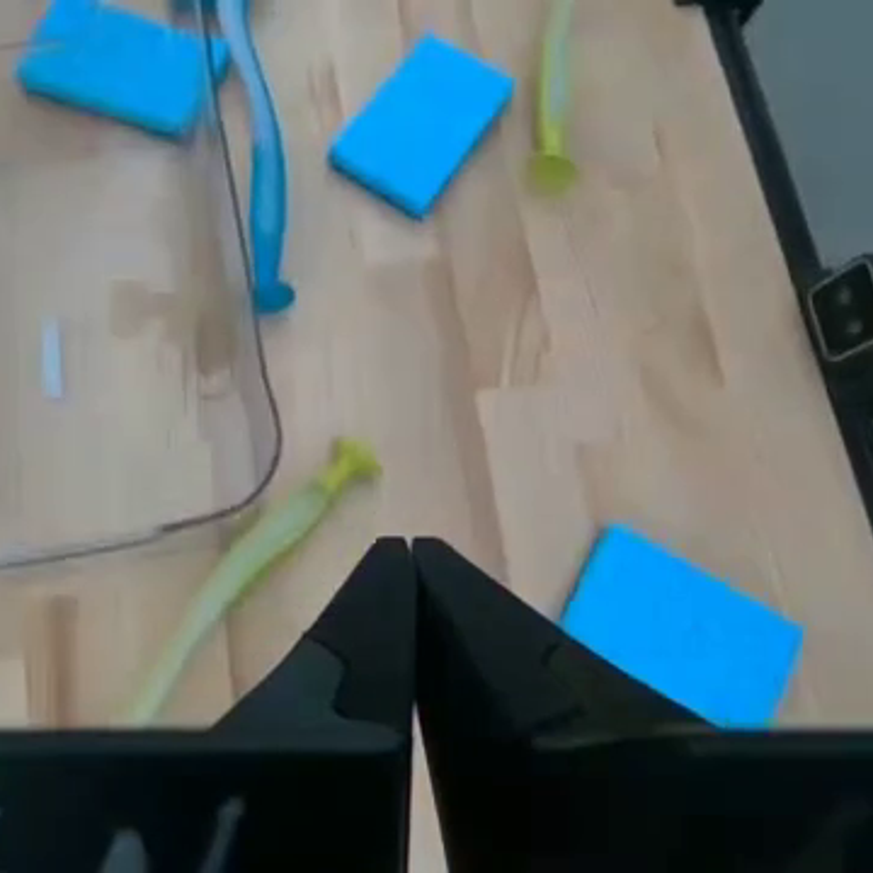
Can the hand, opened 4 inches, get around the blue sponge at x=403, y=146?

Yep.

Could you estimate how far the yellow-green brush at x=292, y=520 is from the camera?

Around 14.6 inches.

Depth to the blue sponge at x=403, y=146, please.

Around 17.1 inches.

